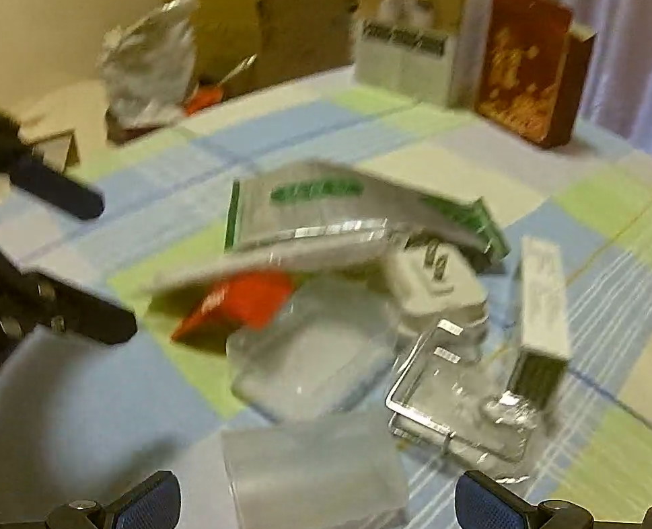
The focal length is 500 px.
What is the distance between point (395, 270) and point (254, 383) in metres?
0.106

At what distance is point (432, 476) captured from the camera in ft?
0.723

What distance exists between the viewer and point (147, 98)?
1.126 meters

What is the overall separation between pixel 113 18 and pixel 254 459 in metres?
1.696

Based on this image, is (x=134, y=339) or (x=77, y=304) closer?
(x=77, y=304)

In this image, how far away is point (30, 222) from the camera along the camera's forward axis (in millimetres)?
377

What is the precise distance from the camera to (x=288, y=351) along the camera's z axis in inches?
10.89

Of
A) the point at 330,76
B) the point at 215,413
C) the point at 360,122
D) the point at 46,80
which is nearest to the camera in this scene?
the point at 215,413

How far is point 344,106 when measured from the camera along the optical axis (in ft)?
1.852

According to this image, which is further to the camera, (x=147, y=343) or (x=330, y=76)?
(x=330, y=76)

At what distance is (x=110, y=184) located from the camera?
16.68 inches

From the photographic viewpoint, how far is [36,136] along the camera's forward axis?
1.186 meters

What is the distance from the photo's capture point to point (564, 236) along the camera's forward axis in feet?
1.273

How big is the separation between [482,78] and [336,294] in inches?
15.42

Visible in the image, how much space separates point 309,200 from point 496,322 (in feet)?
0.473

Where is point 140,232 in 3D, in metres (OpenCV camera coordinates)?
(-0.140, -0.028, 0.365)

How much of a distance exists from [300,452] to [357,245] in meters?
0.114

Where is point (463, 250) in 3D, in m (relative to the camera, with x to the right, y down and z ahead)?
(0.091, -0.011, 0.328)

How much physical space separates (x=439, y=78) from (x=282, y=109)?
0.606ft

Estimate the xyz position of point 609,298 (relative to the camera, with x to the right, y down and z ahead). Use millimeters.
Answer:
(210, 17, 332)

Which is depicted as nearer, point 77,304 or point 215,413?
point 77,304

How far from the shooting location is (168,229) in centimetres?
36.9

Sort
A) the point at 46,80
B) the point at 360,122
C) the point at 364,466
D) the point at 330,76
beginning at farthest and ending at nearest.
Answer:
1. the point at 46,80
2. the point at 330,76
3. the point at 360,122
4. the point at 364,466
